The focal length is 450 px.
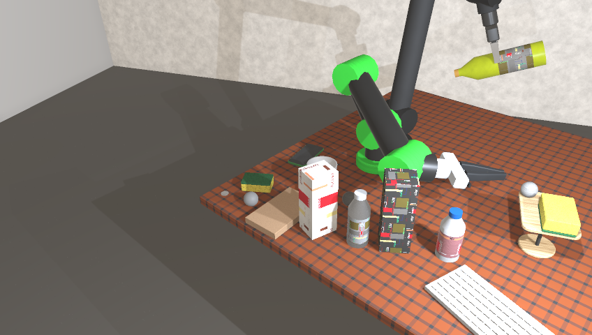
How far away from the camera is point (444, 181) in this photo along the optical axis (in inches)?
55.50

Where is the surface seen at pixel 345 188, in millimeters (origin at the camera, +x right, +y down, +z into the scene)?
(151, 63, 1389)

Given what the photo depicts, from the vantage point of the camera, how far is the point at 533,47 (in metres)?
1.621

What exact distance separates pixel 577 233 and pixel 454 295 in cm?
31.8

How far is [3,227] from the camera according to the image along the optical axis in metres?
2.279

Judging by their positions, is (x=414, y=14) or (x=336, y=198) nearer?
(x=336, y=198)

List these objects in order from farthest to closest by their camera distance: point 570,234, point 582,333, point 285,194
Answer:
point 285,194
point 570,234
point 582,333

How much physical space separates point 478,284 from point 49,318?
162.6 cm

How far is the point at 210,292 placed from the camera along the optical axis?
1.896 metres

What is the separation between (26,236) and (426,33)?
2.056 metres

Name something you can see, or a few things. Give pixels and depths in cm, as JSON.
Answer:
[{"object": "ball", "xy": [250, 199], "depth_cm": 129.4}, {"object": "box", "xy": [276, 214], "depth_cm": 125.3}, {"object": "bottle", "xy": [507, 62], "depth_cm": 165.5}]

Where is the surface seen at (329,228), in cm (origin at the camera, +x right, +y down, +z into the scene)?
(8.8, 16.3, 120.5)

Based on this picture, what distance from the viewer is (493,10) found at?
160.9 centimetres

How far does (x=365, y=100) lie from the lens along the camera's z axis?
1.289m

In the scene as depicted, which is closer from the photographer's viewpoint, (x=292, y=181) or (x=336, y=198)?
(x=336, y=198)

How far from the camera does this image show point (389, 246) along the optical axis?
1.135 m

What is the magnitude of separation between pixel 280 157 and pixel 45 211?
5.052 feet

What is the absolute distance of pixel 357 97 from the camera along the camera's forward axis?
1.323m
